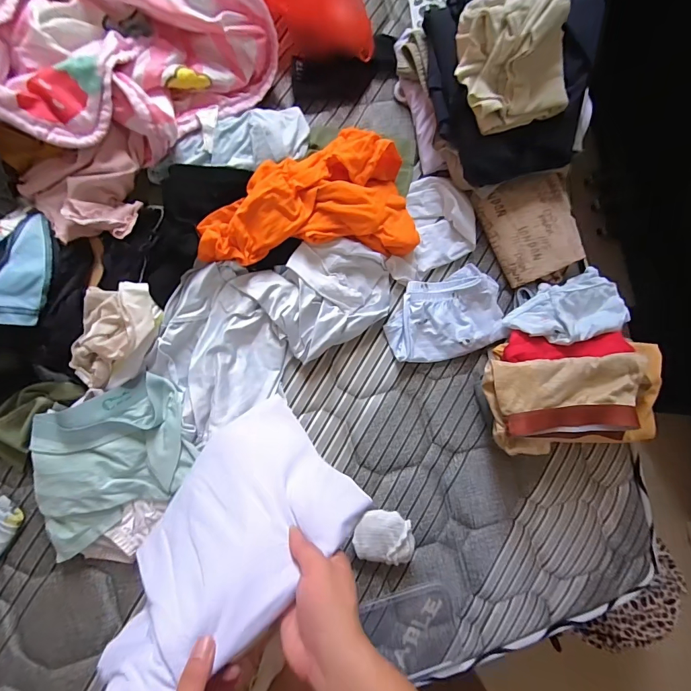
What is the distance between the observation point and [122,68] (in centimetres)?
47.2

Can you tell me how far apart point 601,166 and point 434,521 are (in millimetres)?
1169

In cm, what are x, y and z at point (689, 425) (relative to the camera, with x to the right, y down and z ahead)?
(108.9, 25.2, 118.6)

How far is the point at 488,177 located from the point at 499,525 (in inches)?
21.30

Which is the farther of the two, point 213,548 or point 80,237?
point 80,237

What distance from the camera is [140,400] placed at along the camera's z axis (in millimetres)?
526

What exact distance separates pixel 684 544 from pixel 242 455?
154.8cm

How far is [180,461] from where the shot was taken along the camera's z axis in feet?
1.666

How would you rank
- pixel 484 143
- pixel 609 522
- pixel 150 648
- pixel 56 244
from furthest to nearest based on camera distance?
pixel 609 522, pixel 484 143, pixel 56 244, pixel 150 648

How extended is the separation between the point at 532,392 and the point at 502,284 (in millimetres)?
198

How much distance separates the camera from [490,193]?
0.598m

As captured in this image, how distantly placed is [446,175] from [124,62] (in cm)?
47.5

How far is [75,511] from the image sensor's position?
0.481 meters

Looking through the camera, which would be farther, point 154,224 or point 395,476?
point 395,476

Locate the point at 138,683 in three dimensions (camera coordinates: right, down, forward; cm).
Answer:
(-17.0, 27.7, 30.8)

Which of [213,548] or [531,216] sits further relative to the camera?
[531,216]

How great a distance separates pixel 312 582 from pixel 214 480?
0.596 feet

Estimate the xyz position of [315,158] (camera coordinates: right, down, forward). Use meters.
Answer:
(-0.043, -0.269, 0.541)

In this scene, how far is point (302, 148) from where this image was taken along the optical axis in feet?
1.904

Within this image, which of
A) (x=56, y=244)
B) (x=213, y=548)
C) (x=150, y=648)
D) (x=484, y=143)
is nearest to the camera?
(x=150, y=648)

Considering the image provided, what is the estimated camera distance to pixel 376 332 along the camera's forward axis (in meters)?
0.590

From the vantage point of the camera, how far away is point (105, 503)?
48.8cm

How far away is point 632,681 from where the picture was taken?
43.72 inches
